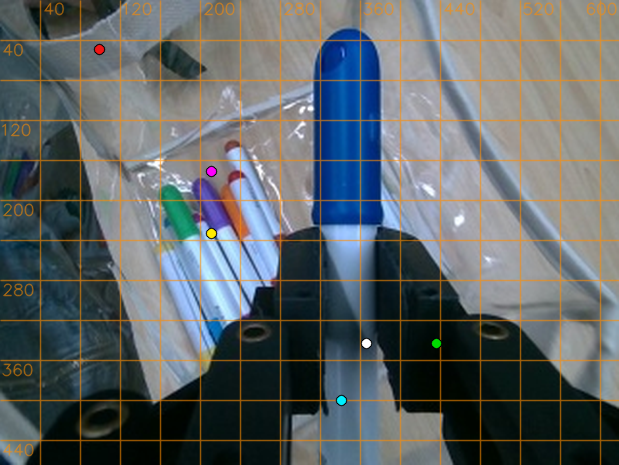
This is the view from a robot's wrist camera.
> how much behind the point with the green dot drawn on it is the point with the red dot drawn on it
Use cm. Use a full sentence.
Relative to the point with the green dot drawn on it, the point with the red dot drawn on it is further back by 11.5cm.
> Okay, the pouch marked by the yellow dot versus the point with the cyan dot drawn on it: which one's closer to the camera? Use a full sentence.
Between the pouch marked by the yellow dot and the point with the cyan dot drawn on it, the one that comes first in depth is the point with the cyan dot drawn on it.
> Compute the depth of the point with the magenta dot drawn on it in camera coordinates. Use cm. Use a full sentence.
The point with the magenta dot drawn on it lies at roughly 35.3cm from the camera.
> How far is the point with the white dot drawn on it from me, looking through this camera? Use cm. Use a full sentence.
Along the camera's viewing axis, the point with the white dot drawn on it is 10.5cm out.
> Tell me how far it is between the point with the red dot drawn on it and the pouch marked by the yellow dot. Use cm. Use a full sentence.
The vector from the point with the red dot drawn on it to the pouch marked by the yellow dot has a length of 16.2cm.
